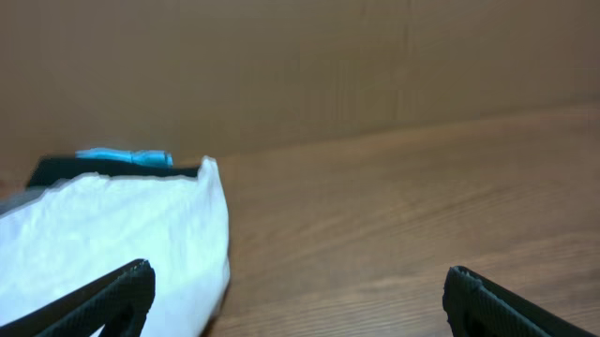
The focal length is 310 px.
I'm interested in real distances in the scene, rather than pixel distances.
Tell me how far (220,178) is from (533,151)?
635 mm

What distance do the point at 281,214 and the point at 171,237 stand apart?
0.170 meters

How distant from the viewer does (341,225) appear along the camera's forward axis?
1.517 ft

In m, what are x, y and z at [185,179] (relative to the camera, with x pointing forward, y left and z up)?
(0.506, 0.194, -0.016)

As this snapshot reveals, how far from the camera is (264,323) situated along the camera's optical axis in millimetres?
336

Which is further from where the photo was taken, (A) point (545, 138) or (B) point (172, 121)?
(A) point (545, 138)

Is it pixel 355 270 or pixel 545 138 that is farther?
pixel 545 138

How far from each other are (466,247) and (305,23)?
0.452m

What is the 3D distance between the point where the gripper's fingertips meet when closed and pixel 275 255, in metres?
0.335

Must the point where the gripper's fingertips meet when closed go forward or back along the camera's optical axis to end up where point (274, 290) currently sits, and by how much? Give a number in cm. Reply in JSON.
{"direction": "forward", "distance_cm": 27.5}

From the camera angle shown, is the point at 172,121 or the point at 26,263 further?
the point at 172,121

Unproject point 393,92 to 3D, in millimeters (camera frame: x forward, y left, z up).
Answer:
(676, -203, 173)

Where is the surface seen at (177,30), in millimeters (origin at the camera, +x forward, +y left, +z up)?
(505, 208, 233)

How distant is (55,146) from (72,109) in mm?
88

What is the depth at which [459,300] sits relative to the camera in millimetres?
87

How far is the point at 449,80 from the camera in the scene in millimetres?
694

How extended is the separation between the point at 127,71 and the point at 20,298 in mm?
372

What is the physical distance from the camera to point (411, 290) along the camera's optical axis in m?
0.363

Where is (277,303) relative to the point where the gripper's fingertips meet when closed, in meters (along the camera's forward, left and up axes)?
(0.261, 0.028, -0.124)

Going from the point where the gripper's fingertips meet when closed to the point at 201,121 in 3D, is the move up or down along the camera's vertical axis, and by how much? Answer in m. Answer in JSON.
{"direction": "up", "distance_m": 0.130}

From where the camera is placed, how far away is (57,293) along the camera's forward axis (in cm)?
30.8

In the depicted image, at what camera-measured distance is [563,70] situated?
76.4 cm

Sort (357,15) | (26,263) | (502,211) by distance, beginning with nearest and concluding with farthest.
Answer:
(26,263), (502,211), (357,15)

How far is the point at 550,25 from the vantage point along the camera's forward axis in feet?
2.251

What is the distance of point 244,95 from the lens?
59.5 centimetres

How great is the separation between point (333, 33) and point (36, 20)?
1.557 ft

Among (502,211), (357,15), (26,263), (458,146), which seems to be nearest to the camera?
(26,263)
